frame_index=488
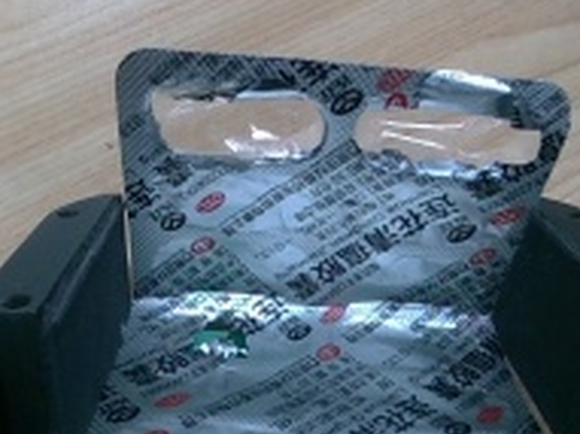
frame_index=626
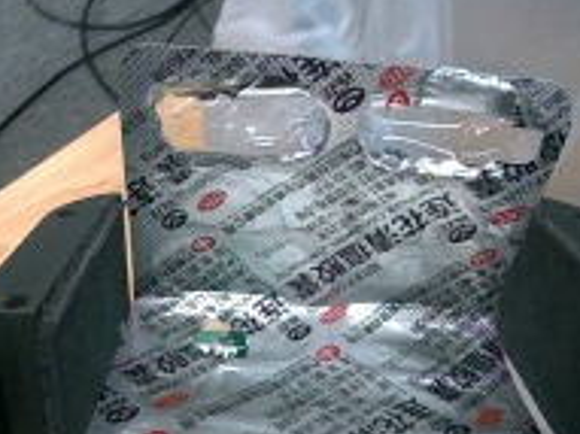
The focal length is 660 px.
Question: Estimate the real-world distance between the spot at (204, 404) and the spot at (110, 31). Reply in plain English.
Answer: Straight-line distance, the spot at (204, 404) to the spot at (110, 31): 1478 mm.

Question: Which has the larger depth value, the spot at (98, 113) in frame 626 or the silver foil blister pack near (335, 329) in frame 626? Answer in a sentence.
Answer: Comparing how far the spot at (98, 113) in frame 626 and the silver foil blister pack near (335, 329) in frame 626 are from the camera, the farther is the spot at (98, 113) in frame 626.

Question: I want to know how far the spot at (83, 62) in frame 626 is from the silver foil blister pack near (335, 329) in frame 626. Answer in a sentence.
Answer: The distance from the spot at (83, 62) in frame 626 to the silver foil blister pack near (335, 329) in frame 626 is 1410 mm.

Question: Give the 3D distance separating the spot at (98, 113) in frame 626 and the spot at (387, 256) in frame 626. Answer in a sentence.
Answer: Going straight from the spot at (98, 113) in frame 626 to the spot at (387, 256) in frame 626 covers 1302 mm.

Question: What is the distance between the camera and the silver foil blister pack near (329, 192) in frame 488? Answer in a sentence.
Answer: The range from the camera to the silver foil blister pack near (329, 192) in frame 488 is 87 mm.

